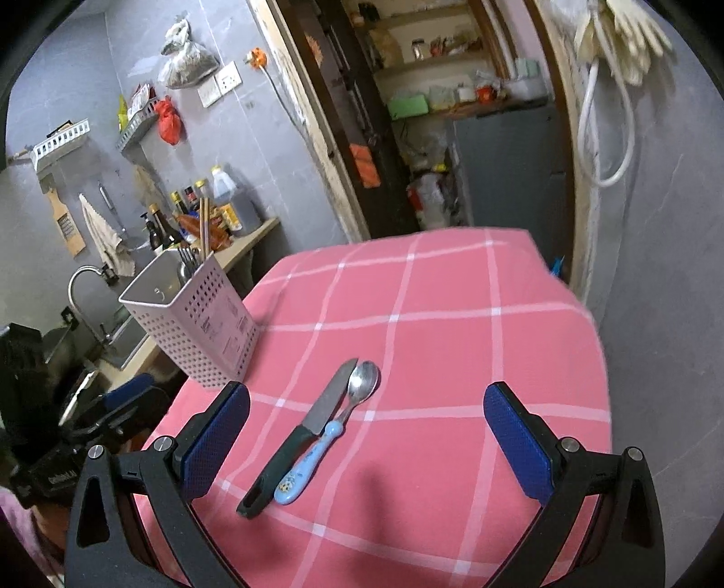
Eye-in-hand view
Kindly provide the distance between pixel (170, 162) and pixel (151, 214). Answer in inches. My estimate is 9 in.
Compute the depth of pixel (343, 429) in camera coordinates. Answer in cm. 22 cm.
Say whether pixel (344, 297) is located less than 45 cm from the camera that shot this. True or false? true
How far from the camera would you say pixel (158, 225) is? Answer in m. It's about 0.74 m away.
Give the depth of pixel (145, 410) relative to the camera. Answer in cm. Pixel (145, 410) sits about 11 cm away.
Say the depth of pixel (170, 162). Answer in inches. That's 31 in.
